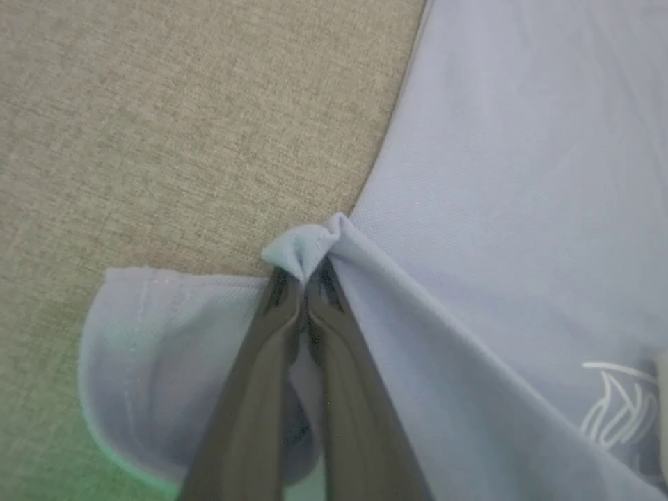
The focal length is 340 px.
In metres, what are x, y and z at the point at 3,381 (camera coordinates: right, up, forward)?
(-0.082, -0.033, 0.073)

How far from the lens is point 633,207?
0.151 m

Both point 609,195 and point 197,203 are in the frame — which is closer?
point 197,203

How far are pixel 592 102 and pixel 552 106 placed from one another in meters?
0.025

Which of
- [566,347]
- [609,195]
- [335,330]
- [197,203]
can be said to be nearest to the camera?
[335,330]

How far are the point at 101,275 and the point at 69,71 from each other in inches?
2.62

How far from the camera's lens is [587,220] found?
0.461 feet

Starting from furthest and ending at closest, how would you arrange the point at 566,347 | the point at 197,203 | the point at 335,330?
the point at 566,347
the point at 197,203
the point at 335,330

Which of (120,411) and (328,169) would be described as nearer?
(120,411)

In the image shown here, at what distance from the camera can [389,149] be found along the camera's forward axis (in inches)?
4.75

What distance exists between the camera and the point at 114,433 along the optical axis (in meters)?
0.076

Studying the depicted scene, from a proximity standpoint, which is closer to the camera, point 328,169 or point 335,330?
point 335,330

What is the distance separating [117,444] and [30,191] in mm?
72

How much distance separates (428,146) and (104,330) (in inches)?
4.65

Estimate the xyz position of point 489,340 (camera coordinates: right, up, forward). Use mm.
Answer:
(49, -28, 113)

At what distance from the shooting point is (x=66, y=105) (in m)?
0.090

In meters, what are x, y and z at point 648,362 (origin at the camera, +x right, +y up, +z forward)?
(0.112, -0.040, 0.131)

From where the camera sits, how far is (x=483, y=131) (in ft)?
0.443

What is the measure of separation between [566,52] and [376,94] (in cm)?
10.6

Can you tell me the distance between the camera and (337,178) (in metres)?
0.115

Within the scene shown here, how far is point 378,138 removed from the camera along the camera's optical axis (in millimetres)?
123

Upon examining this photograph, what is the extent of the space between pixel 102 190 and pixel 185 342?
0.164 ft

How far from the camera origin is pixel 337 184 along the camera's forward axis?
0.375ft
